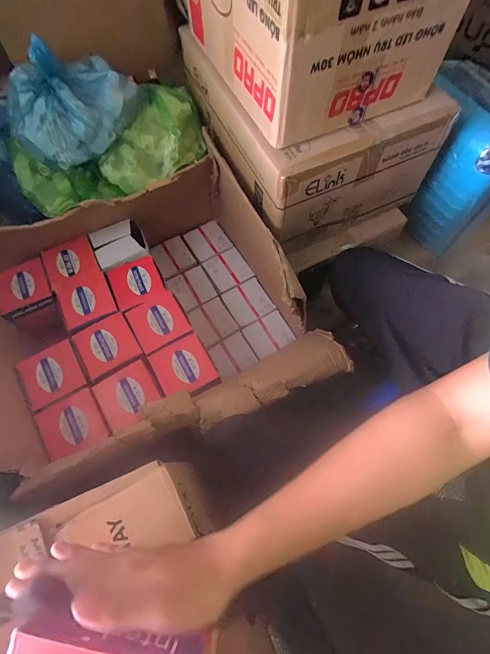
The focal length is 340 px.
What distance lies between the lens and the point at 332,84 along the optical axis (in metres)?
0.54

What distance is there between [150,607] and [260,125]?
66.8 cm

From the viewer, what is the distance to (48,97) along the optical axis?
699mm

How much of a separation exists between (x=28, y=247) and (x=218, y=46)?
2.015ft

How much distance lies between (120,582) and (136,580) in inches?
0.43

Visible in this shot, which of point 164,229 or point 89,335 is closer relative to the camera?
point 89,335

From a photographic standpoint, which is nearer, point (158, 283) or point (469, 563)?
point (469, 563)

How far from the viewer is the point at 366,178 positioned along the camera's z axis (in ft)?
2.27

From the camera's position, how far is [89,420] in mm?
698

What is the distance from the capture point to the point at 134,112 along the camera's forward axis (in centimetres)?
74.3

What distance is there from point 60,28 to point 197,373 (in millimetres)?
983

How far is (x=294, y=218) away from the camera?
68.8 cm

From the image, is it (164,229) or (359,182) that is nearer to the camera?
(359,182)

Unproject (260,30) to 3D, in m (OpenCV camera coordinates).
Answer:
(0.023, -0.443, 0.510)

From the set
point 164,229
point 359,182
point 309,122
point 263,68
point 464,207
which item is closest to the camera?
point 263,68

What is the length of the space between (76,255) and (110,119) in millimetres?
320

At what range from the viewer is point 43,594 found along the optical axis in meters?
0.22

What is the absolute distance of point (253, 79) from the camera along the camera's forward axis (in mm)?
579

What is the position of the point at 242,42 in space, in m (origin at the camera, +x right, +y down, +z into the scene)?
(-0.005, -0.477, 0.572)

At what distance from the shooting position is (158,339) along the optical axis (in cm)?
76.4

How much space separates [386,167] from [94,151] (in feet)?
2.06

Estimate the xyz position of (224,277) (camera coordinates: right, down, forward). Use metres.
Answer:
(-0.062, -0.149, 1.017)

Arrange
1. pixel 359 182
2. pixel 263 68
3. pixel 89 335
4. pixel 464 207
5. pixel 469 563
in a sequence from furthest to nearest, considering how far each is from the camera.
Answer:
1. pixel 464 207
2. pixel 89 335
3. pixel 359 182
4. pixel 263 68
5. pixel 469 563
